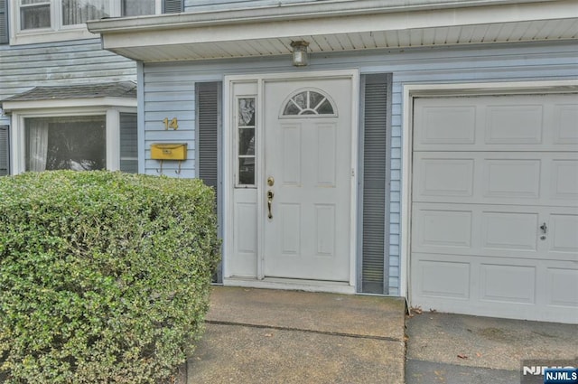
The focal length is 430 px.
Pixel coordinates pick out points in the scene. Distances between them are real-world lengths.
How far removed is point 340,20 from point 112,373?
2978 mm

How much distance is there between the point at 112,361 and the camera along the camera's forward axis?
7.65 ft

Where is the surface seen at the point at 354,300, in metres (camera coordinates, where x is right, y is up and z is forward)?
(0.62, -1.02, 4.03)

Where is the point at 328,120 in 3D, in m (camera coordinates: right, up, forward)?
(0.39, 0.70, 4.23)

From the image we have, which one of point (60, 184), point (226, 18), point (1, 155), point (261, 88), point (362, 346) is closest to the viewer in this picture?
point (60, 184)

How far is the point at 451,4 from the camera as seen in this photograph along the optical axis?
321 centimetres

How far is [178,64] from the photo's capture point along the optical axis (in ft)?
14.8

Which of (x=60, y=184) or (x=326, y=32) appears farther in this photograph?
(x=326, y=32)

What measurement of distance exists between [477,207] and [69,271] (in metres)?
3.46

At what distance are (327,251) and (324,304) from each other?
0.59 m

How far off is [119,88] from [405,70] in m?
3.77

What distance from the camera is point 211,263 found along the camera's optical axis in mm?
3197

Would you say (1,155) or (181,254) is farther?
(1,155)

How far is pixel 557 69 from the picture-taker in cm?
372

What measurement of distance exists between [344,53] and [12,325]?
3.39 metres

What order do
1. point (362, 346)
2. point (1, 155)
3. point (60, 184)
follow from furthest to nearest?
point (1, 155)
point (362, 346)
point (60, 184)

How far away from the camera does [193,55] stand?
4316 mm

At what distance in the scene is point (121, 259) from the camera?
231cm

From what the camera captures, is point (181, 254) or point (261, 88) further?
point (261, 88)

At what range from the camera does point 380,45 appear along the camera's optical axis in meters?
3.95

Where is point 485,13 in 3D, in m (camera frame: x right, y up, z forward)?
(1.47, 1.34, 3.22)

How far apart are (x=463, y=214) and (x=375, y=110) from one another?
4.29 feet

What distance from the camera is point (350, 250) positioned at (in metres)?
4.21
